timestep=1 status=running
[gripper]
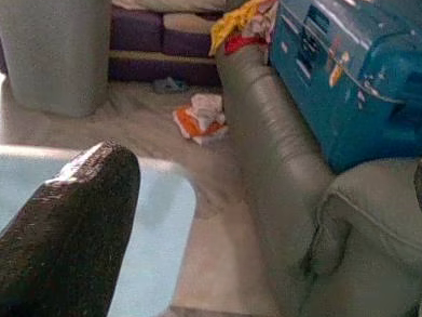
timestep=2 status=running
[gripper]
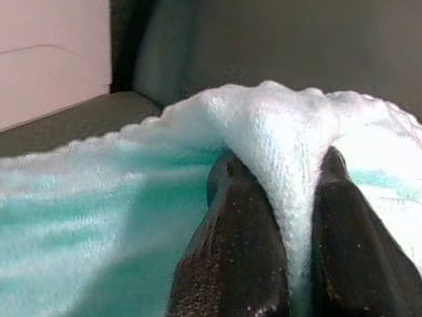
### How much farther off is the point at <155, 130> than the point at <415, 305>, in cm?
6.4 cm

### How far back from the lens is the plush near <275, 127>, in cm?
8.2 cm

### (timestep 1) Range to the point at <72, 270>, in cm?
6.8 cm

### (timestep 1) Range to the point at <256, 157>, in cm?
105.3 cm

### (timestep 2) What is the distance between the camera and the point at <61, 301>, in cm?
9.9 cm

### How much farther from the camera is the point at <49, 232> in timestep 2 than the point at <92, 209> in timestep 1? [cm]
3.4 cm

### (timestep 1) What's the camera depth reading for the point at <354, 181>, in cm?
64.4 cm

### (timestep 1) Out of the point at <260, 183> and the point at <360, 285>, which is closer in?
the point at <360, 285>

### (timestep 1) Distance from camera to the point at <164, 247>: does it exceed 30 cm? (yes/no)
yes

